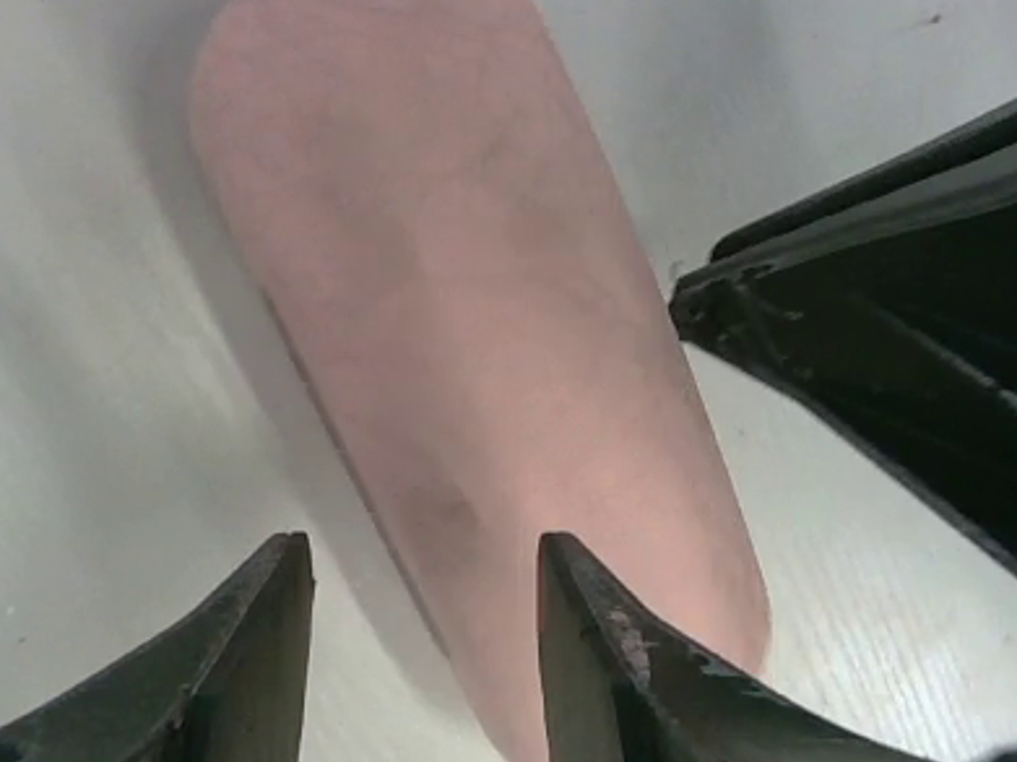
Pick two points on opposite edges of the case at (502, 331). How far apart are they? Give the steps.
Actual size ≈ 6.9 cm
Edge pixels: (323, 416), (648, 263)
Size in pixels = √((648 - 323)² + (416 - 263)²) = 359 px
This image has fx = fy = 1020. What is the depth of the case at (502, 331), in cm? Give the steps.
Depth = focal length · actual size / size in pixels = 1020 · 6.9 / 359 = 19.6 cm
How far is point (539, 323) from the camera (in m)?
0.18
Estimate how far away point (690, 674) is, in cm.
9.1
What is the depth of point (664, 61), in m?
0.21
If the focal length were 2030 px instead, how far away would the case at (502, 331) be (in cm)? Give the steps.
Depth = focal length · actual size / size in pixels = 2030 · 6.9 / 359 = 39.0 cm
